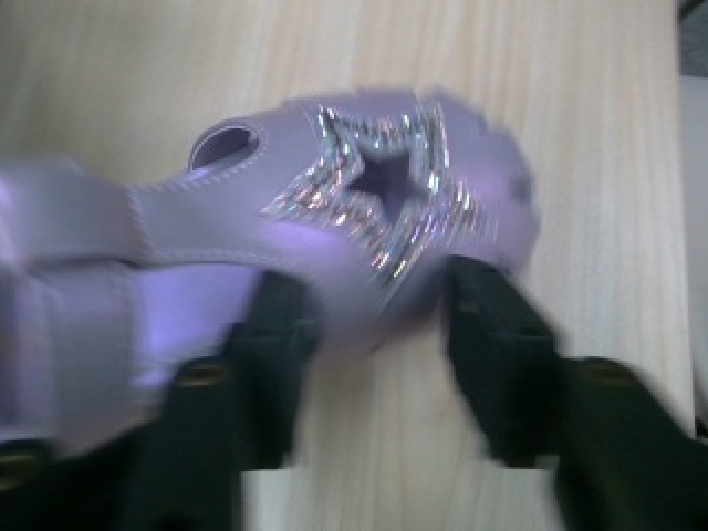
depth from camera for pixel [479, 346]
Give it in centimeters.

8.3 centimetres

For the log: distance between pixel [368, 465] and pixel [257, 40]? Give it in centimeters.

14.0 centimetres

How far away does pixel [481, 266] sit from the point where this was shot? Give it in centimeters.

9.9 centimetres

